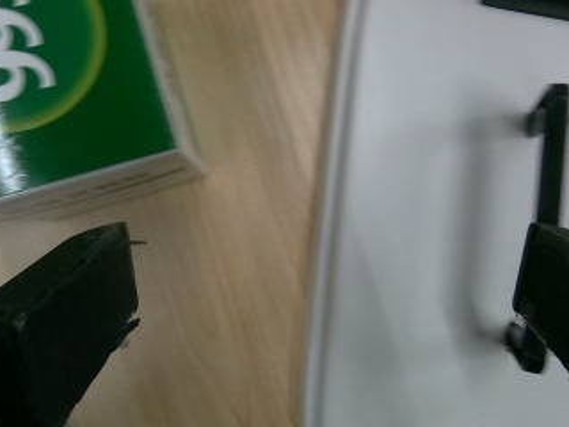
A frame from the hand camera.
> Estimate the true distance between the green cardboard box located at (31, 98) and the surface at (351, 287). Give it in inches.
approx. 5.2 in
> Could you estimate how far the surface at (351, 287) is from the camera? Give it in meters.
approx. 0.167 m
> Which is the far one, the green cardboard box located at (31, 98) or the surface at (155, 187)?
the surface at (155, 187)
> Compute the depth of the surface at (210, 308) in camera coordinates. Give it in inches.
approx. 7.3 in
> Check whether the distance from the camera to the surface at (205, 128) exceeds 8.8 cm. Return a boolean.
true
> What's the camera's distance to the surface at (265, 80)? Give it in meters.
approx. 0.188 m
